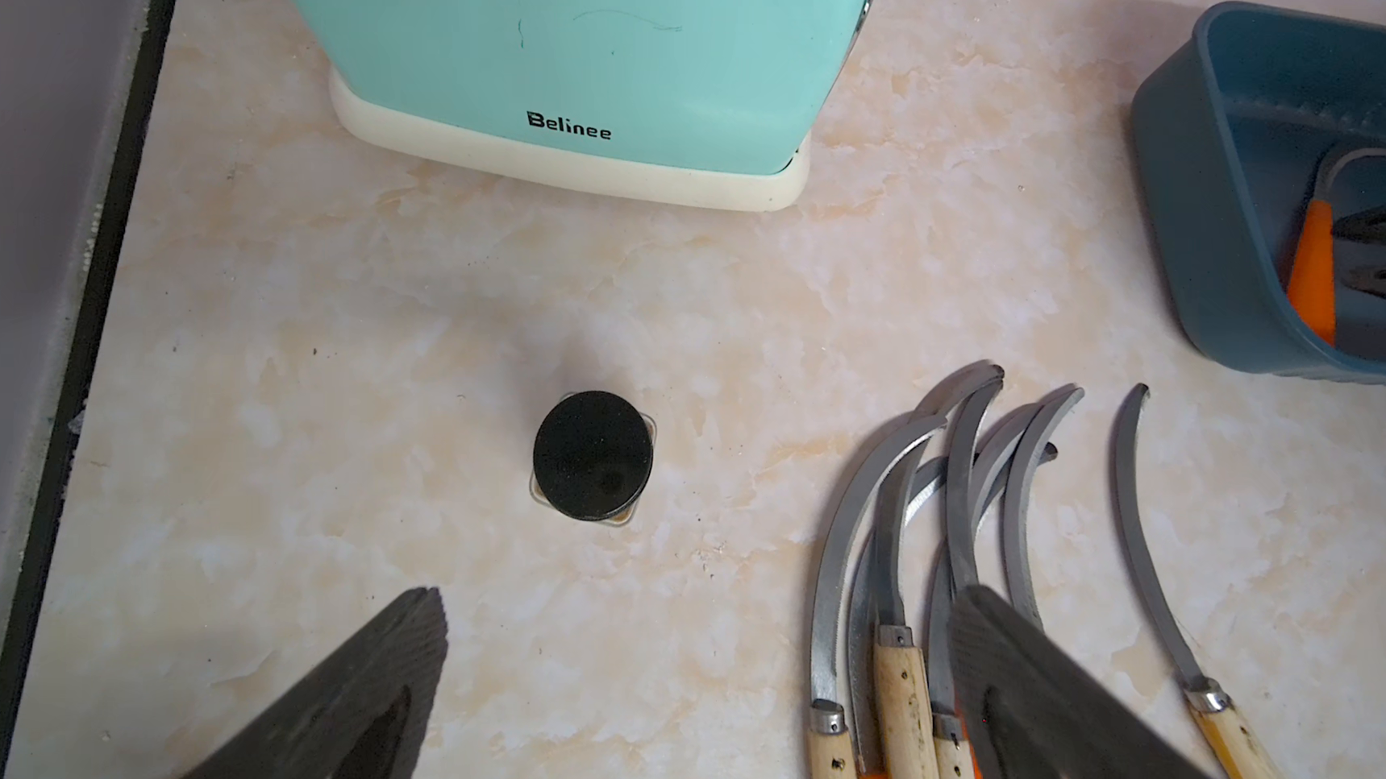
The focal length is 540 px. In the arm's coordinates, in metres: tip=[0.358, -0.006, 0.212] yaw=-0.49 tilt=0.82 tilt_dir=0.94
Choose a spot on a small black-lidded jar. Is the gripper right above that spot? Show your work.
Small black-lidded jar: at (591, 456)
Going straight down, the gripper lands at: (637, 553)
Offset right in the image: about -0.021 m
Offset up in the image: about 0.035 m
Image right, in the arm's axes = (cos(yaw), sin(yaw)) = (cos(-0.49), sin(-0.49)) = (0.882, -0.471)
Image up, in the arm's axes = (-sin(yaw), cos(yaw)) = (0.471, 0.882)
Move = offset right * image right + offset up * image up = -0.021 * (0.882, -0.471) + 0.035 * (0.471, 0.882) = (-0.002, 0.041) m
Target = tip + move = (0.358, -0.006) + (-0.002, 0.041) = (0.356, 0.035) m
Length of the move = sqrt((-0.002)^2 + 0.041^2) = 0.041 m
Lined up (within 0.02 m)? 0.041 >= 0.02, so no
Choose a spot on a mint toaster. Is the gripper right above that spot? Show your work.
Mint toaster: at (564, 1)
Going straight down, the gripper lands at: (637, 553)
Offset right in the image: about -0.039 m
Offset up in the image: about 0.191 m
Image right, in the arm's axes = (cos(yaw), sin(yaw)) = (cos(-0.49), sin(-0.49)) = (0.882, -0.471)
Image up, in the arm's axes = (-sin(yaw), cos(yaw)) = (0.471, 0.882)
Move = offset right * image right + offset up * image up = -0.039 * (0.882, -0.471) + 0.191 * (0.471, 0.882) = (0.056, 0.187) m
Target = tip + move = (0.358, -0.006) + (0.056, 0.187) = (0.414, 0.181) m
Length of the move = sqrt(0.056^2 + 0.187^2) = 0.195 m
Lined up (within 0.02 m)? 0.195 >= 0.02, so no
